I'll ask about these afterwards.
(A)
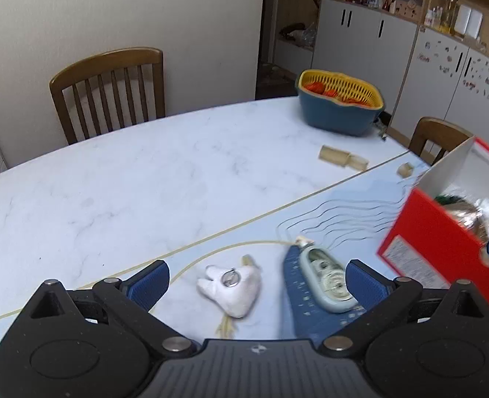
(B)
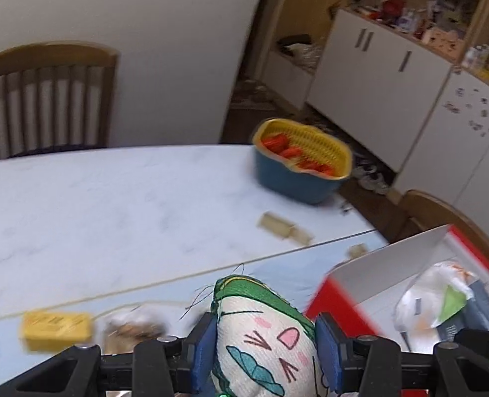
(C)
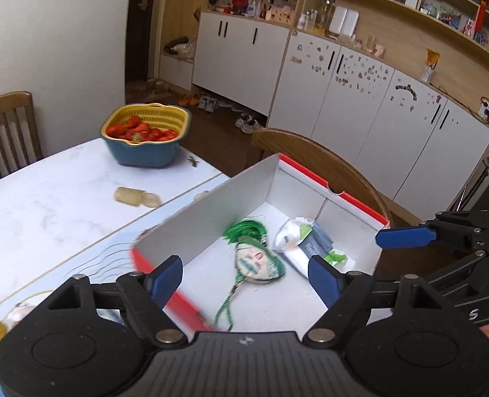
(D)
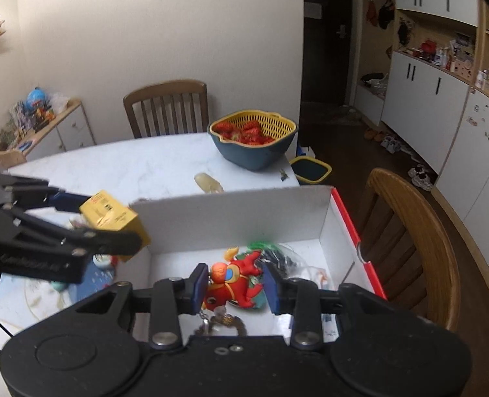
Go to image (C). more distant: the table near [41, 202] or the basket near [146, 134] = basket
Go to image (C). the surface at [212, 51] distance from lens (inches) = 86.0
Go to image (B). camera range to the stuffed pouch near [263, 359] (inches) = 4.9
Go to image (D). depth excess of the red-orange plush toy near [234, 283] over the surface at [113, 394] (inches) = 4.0
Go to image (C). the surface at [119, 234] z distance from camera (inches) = 14.6
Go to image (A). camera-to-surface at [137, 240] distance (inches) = 12.1
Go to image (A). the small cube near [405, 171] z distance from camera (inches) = 16.4
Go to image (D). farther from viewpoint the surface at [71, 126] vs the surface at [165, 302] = surface at [71, 126]
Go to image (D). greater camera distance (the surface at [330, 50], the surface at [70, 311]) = surface at [330, 50]
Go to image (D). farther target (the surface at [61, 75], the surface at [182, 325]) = surface at [61, 75]
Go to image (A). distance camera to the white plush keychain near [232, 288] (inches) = 9.6
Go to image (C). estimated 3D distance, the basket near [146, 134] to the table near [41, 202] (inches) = 9.9
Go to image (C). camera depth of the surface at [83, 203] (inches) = 15.6
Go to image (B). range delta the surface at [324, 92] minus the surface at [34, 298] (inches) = 91.4
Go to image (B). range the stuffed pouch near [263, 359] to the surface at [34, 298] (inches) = 13.7
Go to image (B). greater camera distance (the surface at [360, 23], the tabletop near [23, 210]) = surface at [360, 23]
